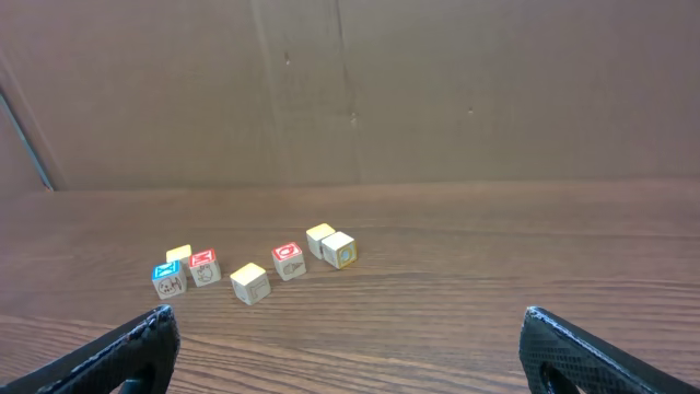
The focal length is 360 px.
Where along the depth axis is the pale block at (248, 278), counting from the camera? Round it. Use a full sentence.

The estimated depth of the pale block at (248, 278) from the camera is 15 in.

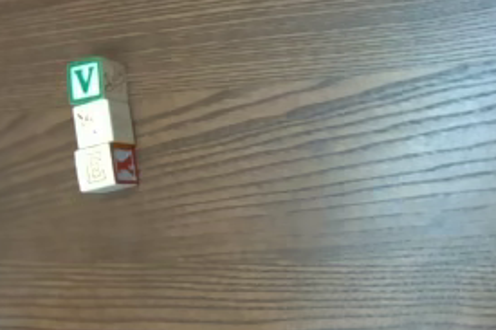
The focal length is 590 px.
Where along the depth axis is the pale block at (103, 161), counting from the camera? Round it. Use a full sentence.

The estimated depth of the pale block at (103, 161) from the camera is 16 in.

